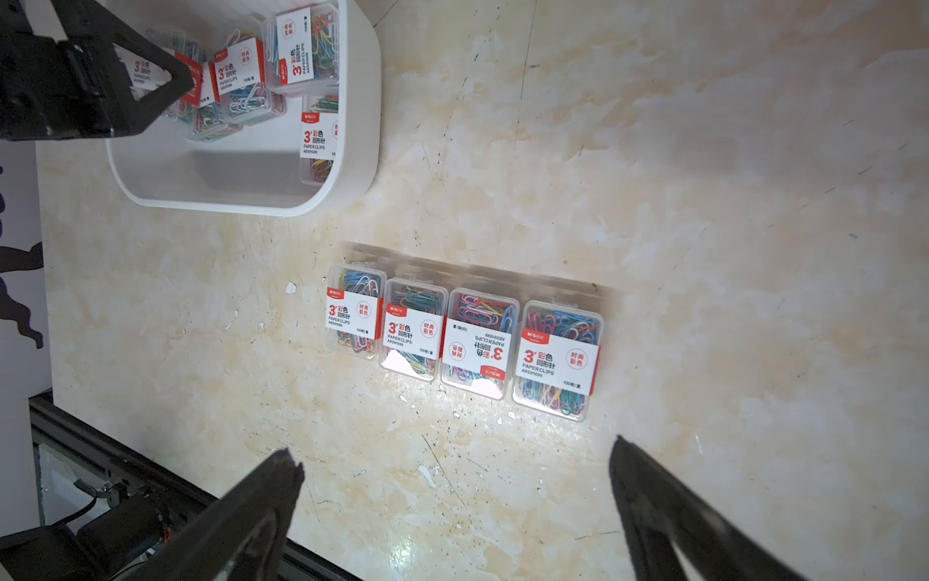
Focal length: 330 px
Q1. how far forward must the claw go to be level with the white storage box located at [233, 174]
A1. Around 265 mm.

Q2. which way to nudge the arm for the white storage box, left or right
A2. Left.

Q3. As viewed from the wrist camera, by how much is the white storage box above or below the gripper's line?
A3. Up by 32 mm.

